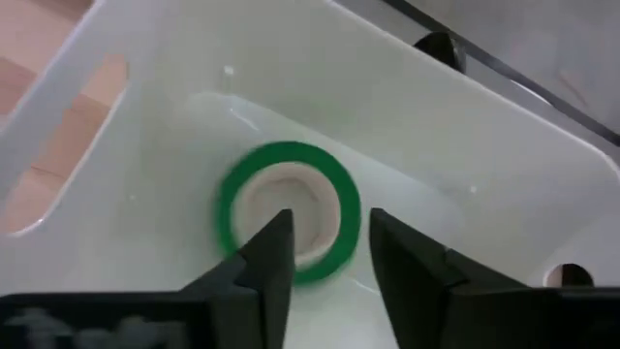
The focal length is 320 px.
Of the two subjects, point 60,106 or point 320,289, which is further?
point 320,289

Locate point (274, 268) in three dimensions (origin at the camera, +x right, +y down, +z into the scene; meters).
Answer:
(-0.007, 0.020, 0.068)

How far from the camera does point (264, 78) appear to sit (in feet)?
0.515

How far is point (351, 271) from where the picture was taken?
0.168 metres

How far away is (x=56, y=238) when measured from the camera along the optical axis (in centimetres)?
13.5

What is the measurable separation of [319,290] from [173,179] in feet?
0.299

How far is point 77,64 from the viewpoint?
92mm

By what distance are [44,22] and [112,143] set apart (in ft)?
0.230

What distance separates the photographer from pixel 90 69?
0.100 metres

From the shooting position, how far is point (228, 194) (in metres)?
0.140

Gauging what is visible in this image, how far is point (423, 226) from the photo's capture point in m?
0.183

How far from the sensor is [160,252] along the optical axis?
0.144 meters

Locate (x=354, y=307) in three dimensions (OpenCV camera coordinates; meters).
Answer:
(0.024, 0.070, 0.165)

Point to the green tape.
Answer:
(348, 209)

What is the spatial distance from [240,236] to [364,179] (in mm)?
76

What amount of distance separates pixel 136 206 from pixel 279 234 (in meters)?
0.096

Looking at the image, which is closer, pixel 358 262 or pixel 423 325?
pixel 423 325

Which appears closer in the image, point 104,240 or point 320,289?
point 104,240
